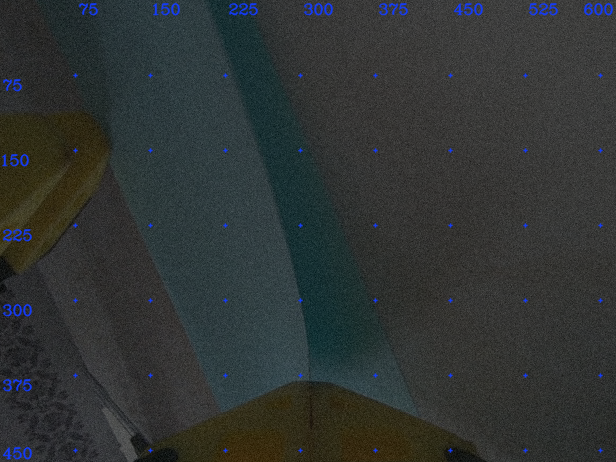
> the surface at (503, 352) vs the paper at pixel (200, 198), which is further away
the paper at pixel (200, 198)
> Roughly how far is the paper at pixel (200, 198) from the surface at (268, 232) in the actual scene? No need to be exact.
28 mm
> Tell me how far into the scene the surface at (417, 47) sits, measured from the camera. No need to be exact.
65 mm
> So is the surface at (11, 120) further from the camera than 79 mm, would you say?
yes
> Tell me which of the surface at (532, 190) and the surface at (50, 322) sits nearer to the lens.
the surface at (532, 190)
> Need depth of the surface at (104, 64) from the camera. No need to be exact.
131 mm
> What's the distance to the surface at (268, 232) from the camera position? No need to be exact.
106 mm
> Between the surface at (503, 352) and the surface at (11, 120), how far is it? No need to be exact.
125 mm
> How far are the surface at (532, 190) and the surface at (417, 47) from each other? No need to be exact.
27 mm
